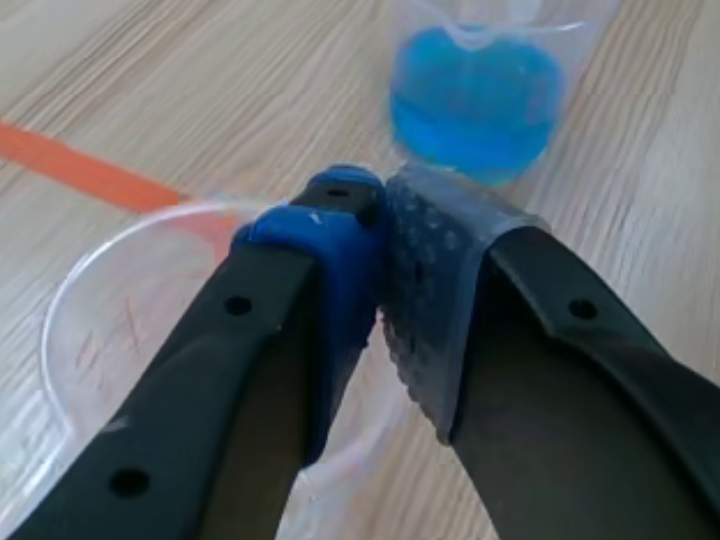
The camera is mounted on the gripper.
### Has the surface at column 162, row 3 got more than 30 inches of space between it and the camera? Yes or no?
No

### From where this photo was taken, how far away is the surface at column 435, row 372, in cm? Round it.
About 10 centimetres

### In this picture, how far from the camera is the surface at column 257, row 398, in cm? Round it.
About 7 centimetres

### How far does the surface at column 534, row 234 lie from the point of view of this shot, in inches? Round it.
About 4 inches

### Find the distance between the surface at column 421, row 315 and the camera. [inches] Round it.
About 4 inches

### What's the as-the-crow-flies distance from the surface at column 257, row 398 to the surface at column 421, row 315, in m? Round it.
About 0.03 metres

